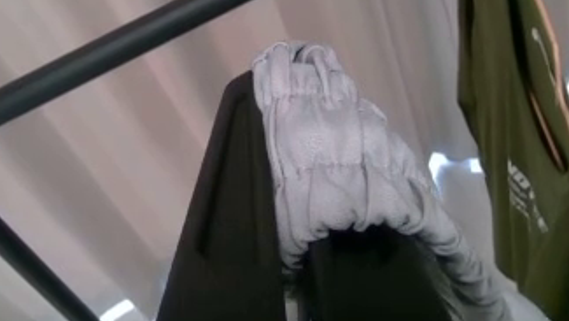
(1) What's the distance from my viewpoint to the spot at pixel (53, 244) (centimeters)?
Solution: 138.5 centimeters
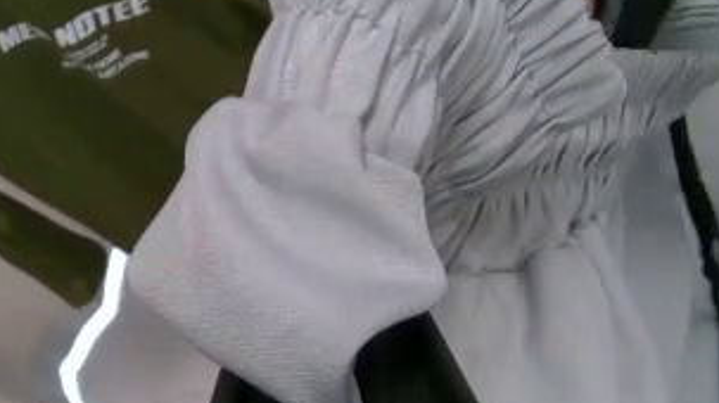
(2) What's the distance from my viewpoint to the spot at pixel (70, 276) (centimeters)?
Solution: 88.5 centimeters
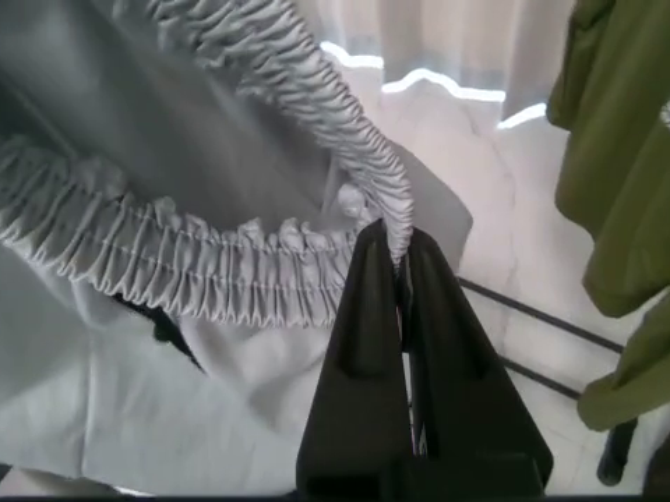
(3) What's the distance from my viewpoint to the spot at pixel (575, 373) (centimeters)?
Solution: 99.9 centimeters
